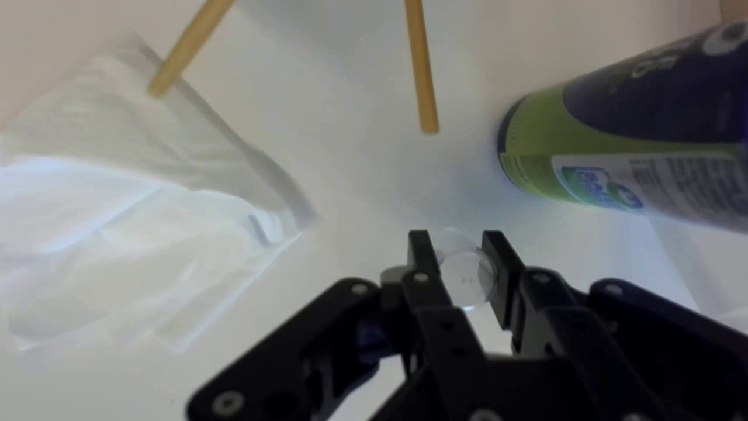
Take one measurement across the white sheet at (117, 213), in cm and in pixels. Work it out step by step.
Real size ≈ 13.8 cm
Edge pixels: (9, 320), (216, 117)
Size in pixels = √((216 − 9)² + (320 − 117)²) = 290 px
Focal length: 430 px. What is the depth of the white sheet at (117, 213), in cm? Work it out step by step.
Depth = focal length × real size ÷ size in pixels = 430 × 13.8 ÷ 290 = 20.5 cm
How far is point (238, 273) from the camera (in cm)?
21.3
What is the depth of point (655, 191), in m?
0.124
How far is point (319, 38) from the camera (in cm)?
20.6
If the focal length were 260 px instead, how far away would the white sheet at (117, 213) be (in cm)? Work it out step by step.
Depth = focal length × real size ÷ size in pixels = 260 × 13.8 ÷ 290 = 12.4 cm
